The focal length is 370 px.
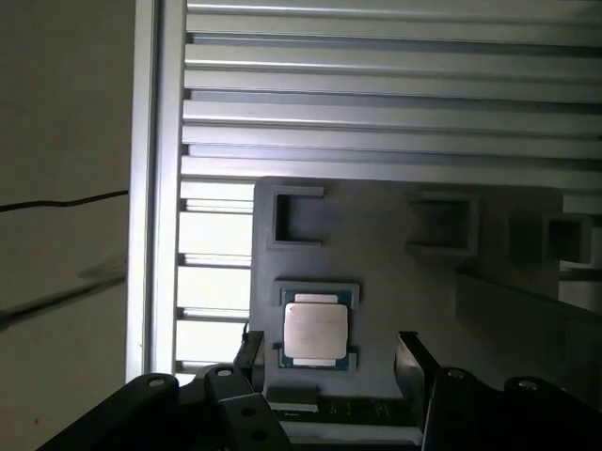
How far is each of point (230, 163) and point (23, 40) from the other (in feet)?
4.021

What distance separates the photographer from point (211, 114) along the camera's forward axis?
265 mm

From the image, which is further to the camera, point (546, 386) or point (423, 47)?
point (423, 47)

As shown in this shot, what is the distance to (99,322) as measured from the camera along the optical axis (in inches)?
43.33

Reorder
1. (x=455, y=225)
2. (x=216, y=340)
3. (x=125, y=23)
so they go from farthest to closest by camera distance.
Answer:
(x=125, y=23)
(x=216, y=340)
(x=455, y=225)

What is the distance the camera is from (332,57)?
0.263 m

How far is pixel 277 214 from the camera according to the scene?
9.19 inches

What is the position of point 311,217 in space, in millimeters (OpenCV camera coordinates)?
(7, -9, 260)

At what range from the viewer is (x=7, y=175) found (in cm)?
108.7

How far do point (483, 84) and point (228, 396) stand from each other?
26.7 centimetres

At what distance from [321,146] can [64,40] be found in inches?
46.66

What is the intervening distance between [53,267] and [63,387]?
0.368 m

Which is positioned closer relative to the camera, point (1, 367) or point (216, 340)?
point (216, 340)

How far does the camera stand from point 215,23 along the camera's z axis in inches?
10.36

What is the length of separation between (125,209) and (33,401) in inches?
25.91

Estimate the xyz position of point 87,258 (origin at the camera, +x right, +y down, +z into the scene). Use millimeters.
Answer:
(-637, 86, 1093)

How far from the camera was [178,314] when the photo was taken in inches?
10.70

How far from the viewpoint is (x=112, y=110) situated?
1.079 m

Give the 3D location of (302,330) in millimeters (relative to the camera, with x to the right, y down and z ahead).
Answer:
(0, 67, 247)

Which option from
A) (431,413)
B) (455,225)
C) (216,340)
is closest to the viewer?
(431,413)

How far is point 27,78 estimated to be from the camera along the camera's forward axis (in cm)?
108.0

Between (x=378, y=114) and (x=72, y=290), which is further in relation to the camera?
(x=72, y=290)

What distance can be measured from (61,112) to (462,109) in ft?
3.897
